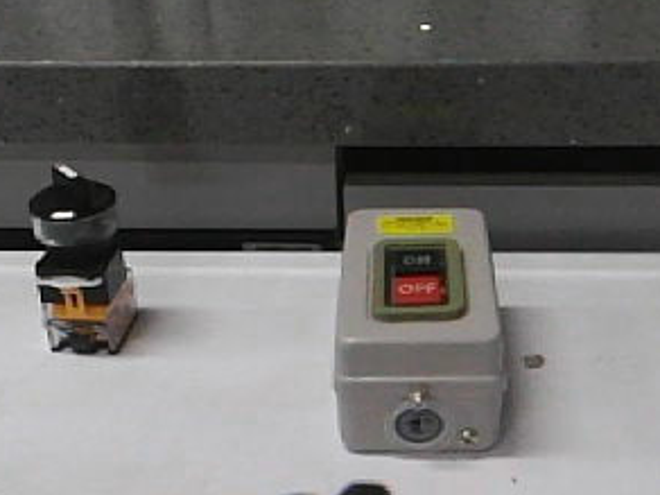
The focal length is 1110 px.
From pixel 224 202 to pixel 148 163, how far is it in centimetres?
4.1

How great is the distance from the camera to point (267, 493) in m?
0.38

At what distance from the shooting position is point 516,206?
1.704ft

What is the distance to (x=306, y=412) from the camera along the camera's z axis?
16.55 inches

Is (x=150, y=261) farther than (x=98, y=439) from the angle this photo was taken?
Yes

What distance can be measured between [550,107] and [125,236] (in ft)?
0.70

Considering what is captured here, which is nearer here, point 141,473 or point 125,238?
point 141,473

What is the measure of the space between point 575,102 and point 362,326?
161 millimetres

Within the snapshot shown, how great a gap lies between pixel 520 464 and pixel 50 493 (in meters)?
0.16

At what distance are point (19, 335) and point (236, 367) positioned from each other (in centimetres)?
9.9

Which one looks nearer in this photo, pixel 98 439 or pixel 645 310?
pixel 98 439

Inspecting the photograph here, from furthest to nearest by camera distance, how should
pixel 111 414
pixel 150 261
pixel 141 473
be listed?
1. pixel 150 261
2. pixel 111 414
3. pixel 141 473

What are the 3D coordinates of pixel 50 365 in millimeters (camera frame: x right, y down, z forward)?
(-114, 48, 455)

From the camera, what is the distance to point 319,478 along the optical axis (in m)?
0.39

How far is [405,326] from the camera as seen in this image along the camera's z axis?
0.38m

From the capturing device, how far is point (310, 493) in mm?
380

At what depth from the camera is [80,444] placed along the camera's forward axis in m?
0.41

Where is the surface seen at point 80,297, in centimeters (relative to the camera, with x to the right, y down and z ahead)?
(-10.0, 2.0, 44.5)

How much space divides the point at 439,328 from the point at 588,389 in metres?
0.08

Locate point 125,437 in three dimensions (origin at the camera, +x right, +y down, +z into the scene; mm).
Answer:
(-76, 70, 411)

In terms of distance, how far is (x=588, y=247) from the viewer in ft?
1.73

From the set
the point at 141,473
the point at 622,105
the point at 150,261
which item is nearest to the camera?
the point at 141,473

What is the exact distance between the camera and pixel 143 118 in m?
0.50
